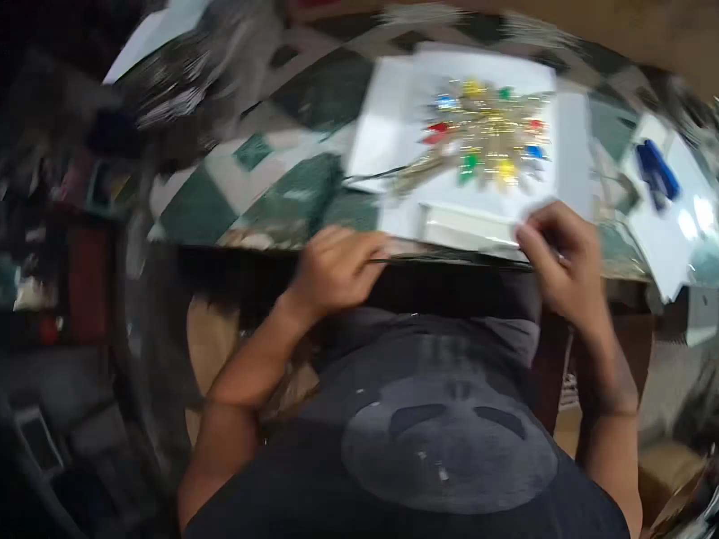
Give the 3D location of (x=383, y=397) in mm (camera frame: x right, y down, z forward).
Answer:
(23, 139, 279)

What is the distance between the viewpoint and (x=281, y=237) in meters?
0.394

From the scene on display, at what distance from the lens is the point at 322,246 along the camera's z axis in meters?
0.311

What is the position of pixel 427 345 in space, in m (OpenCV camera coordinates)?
(0.095, 0.109, 0.377)

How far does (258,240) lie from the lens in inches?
15.88

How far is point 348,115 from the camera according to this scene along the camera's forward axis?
1.212 ft

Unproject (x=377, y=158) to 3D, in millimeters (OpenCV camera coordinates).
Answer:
(22, -148, 350)

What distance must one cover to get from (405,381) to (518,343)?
272mm

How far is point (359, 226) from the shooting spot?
362 mm

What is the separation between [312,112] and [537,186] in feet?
1.164

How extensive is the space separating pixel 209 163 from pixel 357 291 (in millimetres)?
376

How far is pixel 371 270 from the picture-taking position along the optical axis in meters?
0.325

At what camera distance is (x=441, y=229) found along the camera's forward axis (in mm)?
318

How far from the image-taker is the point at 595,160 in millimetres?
278

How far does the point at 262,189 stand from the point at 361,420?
351 mm

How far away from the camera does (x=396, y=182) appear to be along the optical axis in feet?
1.141
